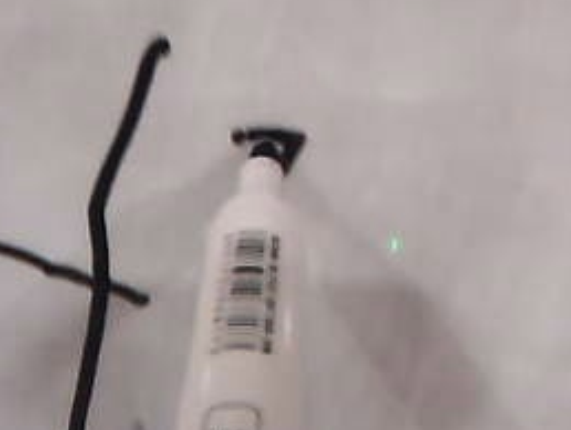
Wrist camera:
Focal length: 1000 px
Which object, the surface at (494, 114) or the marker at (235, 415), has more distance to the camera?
I'd go with the surface at (494, 114).
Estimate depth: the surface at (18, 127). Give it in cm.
Somewhere near 17.1 cm.
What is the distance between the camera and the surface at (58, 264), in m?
That's 0.178 m.
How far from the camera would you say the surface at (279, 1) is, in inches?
It's roughly 6.3 in from the lens.
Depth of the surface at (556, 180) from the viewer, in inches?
The camera is 6.4 in from the surface at (556, 180).
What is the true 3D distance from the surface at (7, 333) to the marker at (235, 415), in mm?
That's roughly 87 mm.
